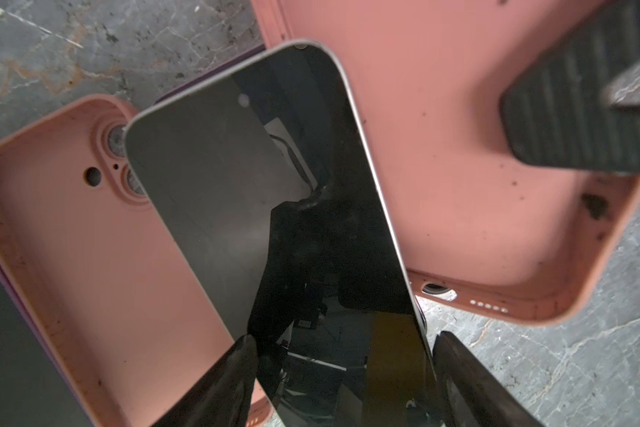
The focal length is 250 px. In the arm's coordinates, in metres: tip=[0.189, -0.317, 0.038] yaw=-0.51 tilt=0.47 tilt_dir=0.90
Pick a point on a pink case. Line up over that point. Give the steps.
Pink case: at (499, 234)
Where the gripper would land: (341, 320)
Error right in the image ≈ 0.037 m
Error up in the image ≈ 0.045 m
Image right, in the arm's axes = (cos(yaw), sin(yaw)) = (cos(-0.51), sin(-0.51)) = (0.873, -0.488)
Image up, in the arm's axes = (-sin(yaw), cos(yaw)) = (0.488, 0.873)
Move = error right × image right + error up × image up = 0.037 × (0.873, -0.488) + 0.045 × (0.488, 0.873) = (0.054, 0.021) m
Goal = tip + move = (0.189, -0.317) + (0.054, 0.021) = (0.243, -0.296) m
Distance to move = √(0.054² + 0.021²) = 0.058 m
Lined up before moving (within 0.02 m)? 0.058 ≥ 0.02, so no
